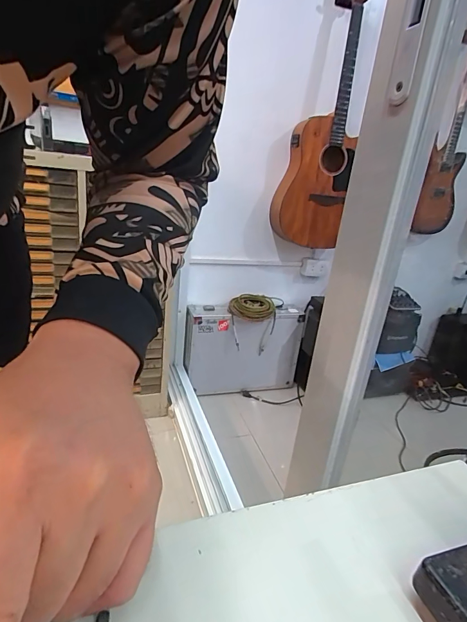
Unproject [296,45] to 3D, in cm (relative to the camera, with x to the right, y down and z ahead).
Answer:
(24.1, -102.0, 142.7)

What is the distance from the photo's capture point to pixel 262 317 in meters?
1.57

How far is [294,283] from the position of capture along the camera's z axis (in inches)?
69.85

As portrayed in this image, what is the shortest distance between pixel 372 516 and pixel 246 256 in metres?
1.46

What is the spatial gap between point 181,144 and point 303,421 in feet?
1.55

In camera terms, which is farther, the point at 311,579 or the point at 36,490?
the point at 311,579

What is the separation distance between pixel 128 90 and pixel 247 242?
1382 millimetres

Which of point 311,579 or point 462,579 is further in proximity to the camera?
point 311,579

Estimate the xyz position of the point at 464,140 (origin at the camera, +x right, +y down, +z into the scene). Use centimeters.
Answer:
(111.3, -82.2, 178.6)

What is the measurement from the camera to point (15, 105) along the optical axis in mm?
242

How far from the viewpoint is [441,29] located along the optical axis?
33.4cm

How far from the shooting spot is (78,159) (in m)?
1.00

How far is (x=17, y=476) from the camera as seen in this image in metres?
0.12

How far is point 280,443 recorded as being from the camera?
157.4 cm

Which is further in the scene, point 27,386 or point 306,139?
point 306,139

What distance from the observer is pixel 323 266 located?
1714mm

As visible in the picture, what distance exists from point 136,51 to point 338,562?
337 mm

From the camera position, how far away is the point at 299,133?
1.46m

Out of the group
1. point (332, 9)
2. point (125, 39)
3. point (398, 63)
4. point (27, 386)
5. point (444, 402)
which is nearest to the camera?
point (27, 386)

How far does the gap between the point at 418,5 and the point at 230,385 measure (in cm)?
147.2

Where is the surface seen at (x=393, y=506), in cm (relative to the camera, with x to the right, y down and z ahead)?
(10.3, 12.6, 23.9)

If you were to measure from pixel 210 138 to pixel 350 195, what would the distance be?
0.729ft

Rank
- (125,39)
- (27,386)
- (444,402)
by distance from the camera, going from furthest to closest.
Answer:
(444,402) > (125,39) > (27,386)
